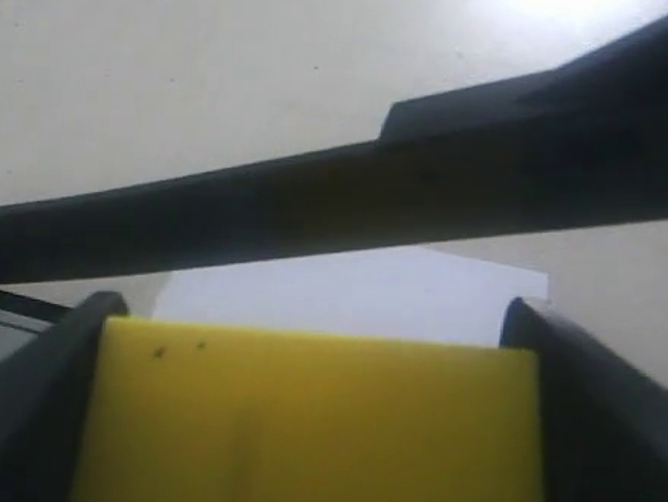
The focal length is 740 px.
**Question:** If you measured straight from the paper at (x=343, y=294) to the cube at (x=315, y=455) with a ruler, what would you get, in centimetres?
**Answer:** They're about 16.5 cm apart.

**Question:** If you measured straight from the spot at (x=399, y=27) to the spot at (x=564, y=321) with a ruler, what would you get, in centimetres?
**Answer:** They're about 29.1 cm apart.

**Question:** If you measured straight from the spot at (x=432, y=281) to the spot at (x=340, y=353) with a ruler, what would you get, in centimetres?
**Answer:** They're about 16.6 cm apart.

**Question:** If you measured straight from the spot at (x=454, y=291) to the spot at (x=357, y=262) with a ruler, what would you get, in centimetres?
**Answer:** They're about 3.6 cm apart.

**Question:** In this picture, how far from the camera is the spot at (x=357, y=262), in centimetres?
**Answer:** That's 27.2 cm.

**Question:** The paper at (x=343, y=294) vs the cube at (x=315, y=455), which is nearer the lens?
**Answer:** Looks like the cube.

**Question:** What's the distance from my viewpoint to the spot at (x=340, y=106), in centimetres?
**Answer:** Maybe 33.3 cm.

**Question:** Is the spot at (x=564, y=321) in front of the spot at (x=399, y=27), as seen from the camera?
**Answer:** yes

